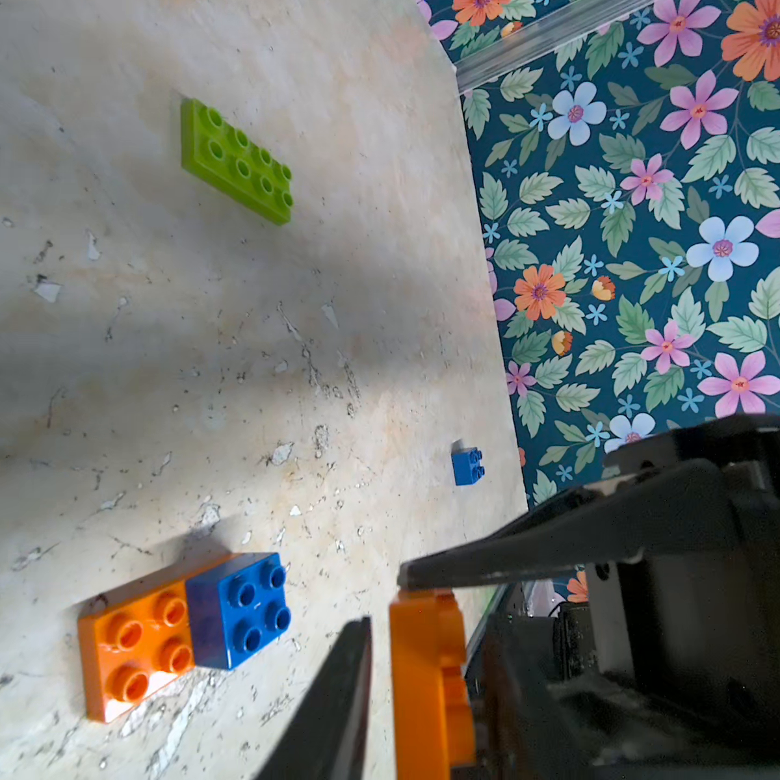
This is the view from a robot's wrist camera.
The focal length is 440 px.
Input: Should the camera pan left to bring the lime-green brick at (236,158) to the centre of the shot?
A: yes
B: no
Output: A
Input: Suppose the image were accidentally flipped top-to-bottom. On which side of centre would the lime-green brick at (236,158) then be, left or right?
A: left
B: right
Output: A
